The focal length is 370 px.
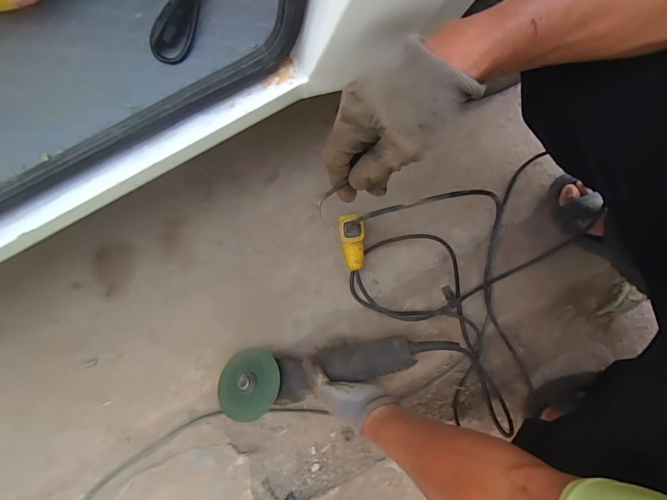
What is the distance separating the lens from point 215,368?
64.3cm

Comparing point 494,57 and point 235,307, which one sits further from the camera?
point 235,307

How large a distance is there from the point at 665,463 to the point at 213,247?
25.45 inches

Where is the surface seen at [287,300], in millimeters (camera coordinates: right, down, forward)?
(-79, 88, 652)

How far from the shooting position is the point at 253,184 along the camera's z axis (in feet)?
2.23

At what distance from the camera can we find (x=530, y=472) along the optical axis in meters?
0.30

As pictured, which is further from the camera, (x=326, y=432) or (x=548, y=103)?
(x=326, y=432)

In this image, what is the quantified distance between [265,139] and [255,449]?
531 mm

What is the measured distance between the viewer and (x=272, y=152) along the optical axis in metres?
0.67

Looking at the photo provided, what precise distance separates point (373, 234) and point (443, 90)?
16.25 inches

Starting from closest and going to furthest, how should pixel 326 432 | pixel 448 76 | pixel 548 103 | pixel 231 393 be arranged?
pixel 448 76 < pixel 548 103 < pixel 231 393 < pixel 326 432

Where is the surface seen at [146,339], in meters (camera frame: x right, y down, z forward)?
(-0.319, 0.152, 0.657)

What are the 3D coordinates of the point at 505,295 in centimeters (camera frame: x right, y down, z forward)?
(30.7, 8.1, 64.1)

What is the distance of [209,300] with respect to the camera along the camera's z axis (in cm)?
65.4

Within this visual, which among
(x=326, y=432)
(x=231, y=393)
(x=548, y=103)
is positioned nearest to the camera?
(x=548, y=103)

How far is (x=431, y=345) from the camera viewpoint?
54.2cm

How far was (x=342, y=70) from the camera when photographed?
0.38 m

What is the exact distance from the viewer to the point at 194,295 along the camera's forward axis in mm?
657

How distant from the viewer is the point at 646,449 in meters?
0.31

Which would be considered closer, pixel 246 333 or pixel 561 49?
pixel 561 49

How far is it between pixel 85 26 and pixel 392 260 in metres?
0.52

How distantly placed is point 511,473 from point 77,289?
72.1 cm

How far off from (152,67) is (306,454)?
61.3 centimetres
